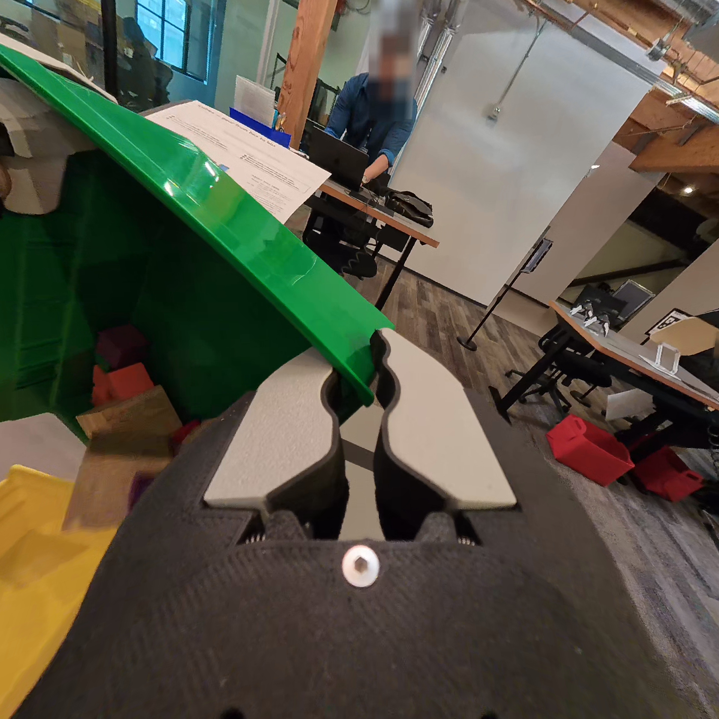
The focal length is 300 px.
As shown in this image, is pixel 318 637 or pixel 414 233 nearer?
pixel 318 637

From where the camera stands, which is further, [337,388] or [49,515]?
[49,515]

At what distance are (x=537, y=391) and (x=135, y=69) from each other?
5.70m

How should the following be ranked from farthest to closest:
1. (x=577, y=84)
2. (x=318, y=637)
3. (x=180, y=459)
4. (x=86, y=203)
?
1. (x=577, y=84)
2. (x=86, y=203)
3. (x=180, y=459)
4. (x=318, y=637)

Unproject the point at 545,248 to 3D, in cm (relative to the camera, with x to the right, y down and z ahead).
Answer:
(165.9, -99.6, 269.7)

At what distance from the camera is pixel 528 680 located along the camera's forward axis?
1.53 inches

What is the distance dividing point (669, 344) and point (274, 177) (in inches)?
99.28

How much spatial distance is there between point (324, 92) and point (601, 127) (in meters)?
3.66

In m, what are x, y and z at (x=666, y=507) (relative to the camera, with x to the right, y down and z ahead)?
(2.408, 1.161, 2.370)

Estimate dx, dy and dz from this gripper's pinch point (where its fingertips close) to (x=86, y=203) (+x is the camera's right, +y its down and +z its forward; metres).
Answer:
(-0.163, -0.083, 0.036)

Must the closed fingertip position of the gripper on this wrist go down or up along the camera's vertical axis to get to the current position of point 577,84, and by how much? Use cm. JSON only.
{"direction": "up", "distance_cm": 303.5}

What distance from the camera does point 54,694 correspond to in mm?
40

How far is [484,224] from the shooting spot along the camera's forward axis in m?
4.16

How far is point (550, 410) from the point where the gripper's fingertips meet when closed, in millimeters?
3320

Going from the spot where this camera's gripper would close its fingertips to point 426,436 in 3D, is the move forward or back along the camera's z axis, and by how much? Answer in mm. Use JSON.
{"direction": "back", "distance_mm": 65}

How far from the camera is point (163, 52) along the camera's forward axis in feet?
11.98

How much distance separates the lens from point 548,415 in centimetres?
277.8

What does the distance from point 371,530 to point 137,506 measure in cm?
51.3

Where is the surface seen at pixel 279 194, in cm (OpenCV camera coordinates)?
(-13.3, -27.3, 50.1)

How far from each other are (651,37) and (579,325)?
3398mm

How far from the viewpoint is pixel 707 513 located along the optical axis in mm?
2579

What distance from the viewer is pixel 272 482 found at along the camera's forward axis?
0.216 ft

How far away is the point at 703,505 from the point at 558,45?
4.72m

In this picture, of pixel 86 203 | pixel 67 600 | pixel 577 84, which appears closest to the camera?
pixel 86 203

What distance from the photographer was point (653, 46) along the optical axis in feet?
7.64

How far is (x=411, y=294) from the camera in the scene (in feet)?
12.73
